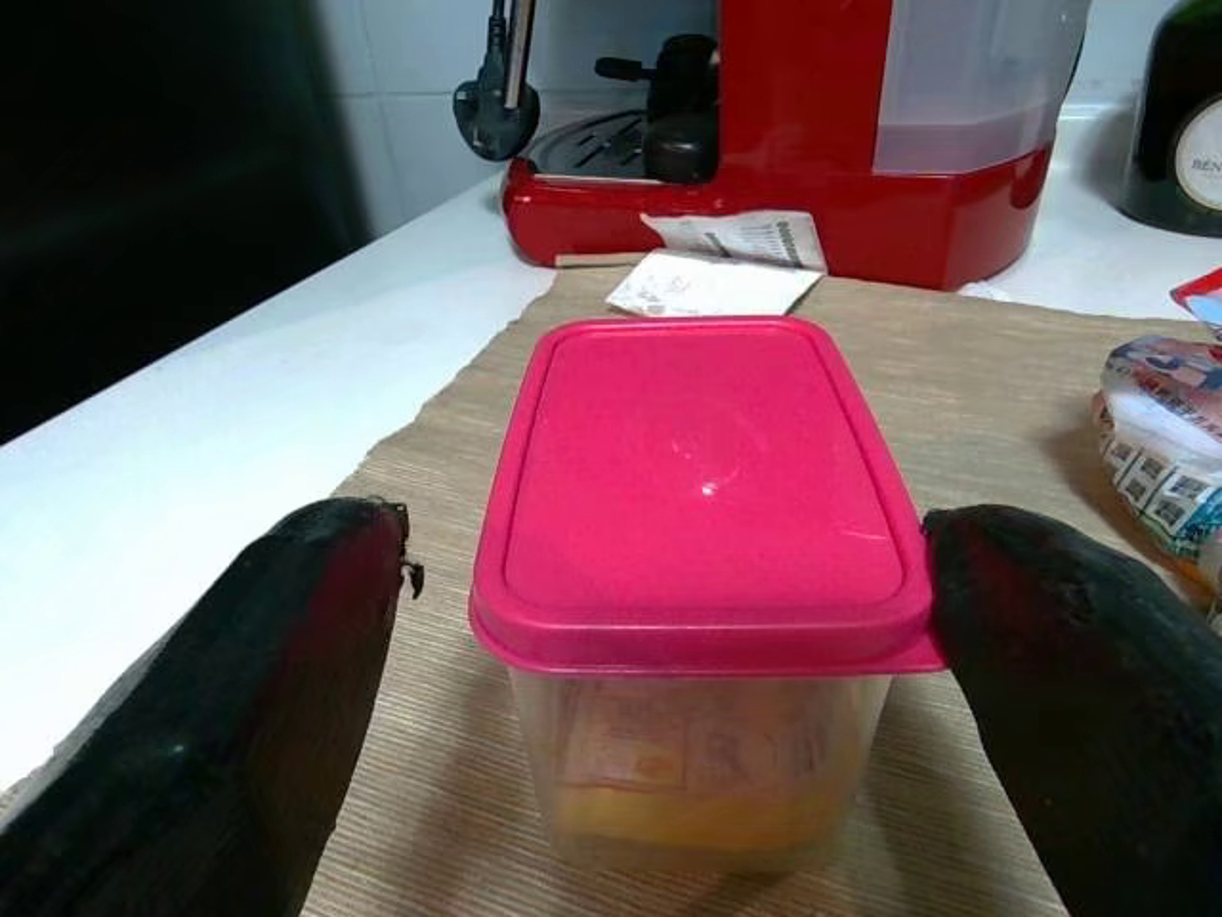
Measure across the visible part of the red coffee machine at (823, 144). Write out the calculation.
Physical size ≈ 27.5 cm
Edge pixels: (470, 144), (1051, 144)
Size in pixels = 1051 - 470 = 581 px
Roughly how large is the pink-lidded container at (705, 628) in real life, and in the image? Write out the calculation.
Physical size ≈ 9.9 cm
Edge pixels: (701, 320), (709, 868)
Size in pixels = √((709 - 701)² + (868 - 320)²) = 548 px
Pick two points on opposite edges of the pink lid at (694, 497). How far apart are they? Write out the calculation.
Physical size ≈ 6.0 cm
Edge pixels: (491, 497), (907, 497)
Size in pixels = 907 - 491 = 416 px
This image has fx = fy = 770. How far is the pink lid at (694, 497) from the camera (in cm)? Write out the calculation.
Depth = focal length × physical size / size in pixels = 770 × 6.0 / 416 = 11.1 cm
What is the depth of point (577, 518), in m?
0.110
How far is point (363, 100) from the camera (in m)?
0.621
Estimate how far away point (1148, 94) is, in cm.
37.1
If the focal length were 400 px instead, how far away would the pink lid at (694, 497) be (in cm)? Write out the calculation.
Depth = focal length × physical size / size in pixels = 400 × 6.0 / 416 = 5.8 cm
